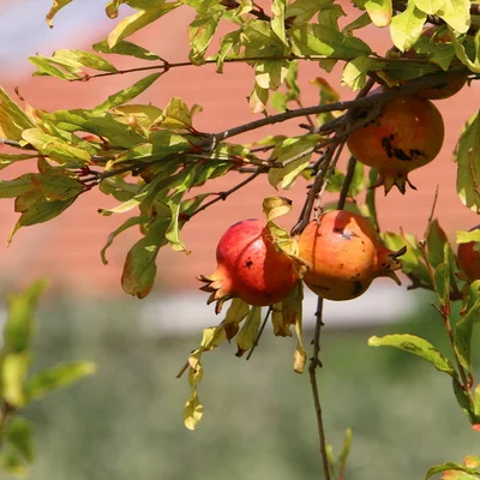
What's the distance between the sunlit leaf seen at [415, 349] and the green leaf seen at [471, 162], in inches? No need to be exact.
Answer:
Best guess: 7 inches.
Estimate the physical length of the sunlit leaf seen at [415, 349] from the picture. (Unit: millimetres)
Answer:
Looks like 65 millimetres.
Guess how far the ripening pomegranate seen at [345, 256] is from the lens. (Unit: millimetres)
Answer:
Looks like 1375 millimetres.
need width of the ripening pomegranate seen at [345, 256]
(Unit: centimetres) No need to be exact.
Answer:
My estimate is 7 centimetres.
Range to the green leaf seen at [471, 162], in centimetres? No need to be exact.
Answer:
It's 144 centimetres away.
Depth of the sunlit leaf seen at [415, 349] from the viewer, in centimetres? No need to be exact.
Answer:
It's about 133 centimetres away.
